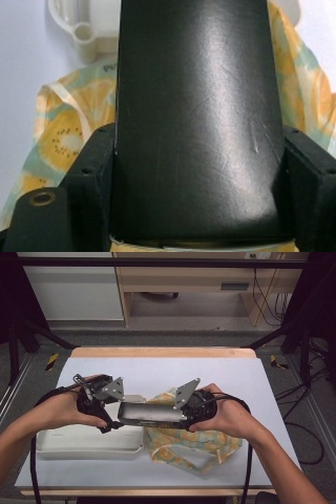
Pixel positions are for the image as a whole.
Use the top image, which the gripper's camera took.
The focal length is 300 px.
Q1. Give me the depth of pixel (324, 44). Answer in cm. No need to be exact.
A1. about 30 cm

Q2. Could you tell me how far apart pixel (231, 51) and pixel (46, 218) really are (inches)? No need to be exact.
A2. about 3 in

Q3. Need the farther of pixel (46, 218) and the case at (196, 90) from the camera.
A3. the case at (196, 90)

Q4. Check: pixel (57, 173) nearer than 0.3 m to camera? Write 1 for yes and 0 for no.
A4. 1

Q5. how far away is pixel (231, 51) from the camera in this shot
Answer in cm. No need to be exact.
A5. about 10 cm

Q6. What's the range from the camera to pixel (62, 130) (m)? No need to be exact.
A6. about 0.21 m

